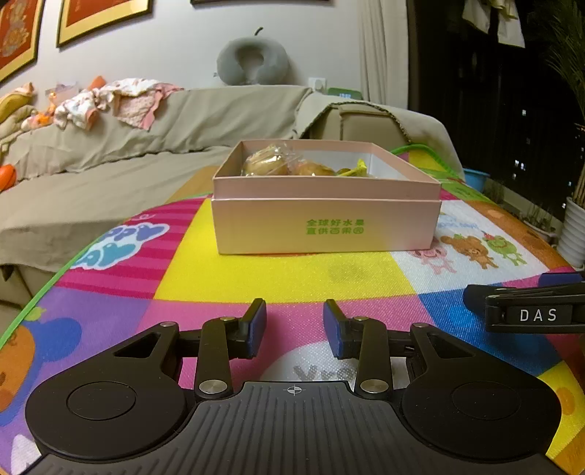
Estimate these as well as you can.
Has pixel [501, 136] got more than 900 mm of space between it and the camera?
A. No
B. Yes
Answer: B
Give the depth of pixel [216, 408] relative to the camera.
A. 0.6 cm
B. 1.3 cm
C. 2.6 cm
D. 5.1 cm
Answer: D
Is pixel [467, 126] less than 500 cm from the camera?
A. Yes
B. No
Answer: A
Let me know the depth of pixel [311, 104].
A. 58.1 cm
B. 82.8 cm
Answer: B
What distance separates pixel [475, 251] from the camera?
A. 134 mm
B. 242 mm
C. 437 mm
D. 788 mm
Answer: B
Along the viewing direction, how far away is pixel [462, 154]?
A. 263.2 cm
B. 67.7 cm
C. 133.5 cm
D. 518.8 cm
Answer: A
